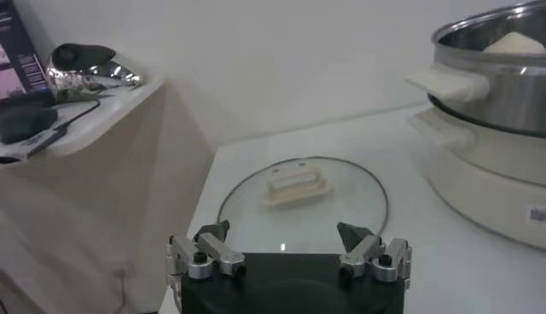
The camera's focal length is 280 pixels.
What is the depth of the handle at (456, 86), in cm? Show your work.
True size ≈ 8.1 cm
Edge pixels: (411, 75), (488, 94)
Apparent size = √((488 - 411)² + (94 - 75)²) = 79 px
Depth = focal length × true size / apparent size = 280 × 8.1 / 79 = 28.7 cm
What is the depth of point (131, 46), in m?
0.635
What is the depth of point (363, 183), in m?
0.484
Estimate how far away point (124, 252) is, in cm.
95.9
